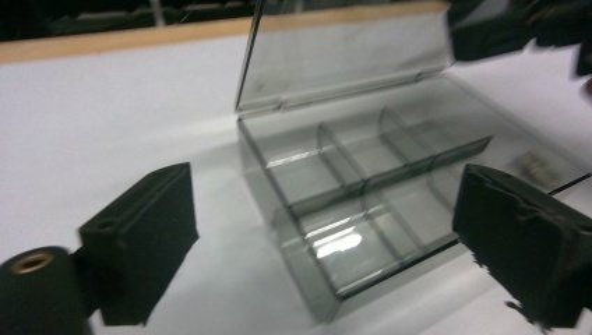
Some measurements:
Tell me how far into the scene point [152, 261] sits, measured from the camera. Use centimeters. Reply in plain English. Seen from the camera, point [152, 261] lies at a depth of 7.4 centimeters.
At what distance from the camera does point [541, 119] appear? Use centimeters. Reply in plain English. From where the picture was taken, point [541, 119] is about 29.8 centimeters away.
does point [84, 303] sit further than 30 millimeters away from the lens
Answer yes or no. Yes
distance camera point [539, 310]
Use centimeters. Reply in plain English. Point [539, 310] lies at roughly 6.5 centimeters from the camera.
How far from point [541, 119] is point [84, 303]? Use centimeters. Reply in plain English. The segment joining point [84, 303] and point [541, 119] has a length of 37.9 centimeters.
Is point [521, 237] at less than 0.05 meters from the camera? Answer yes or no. No
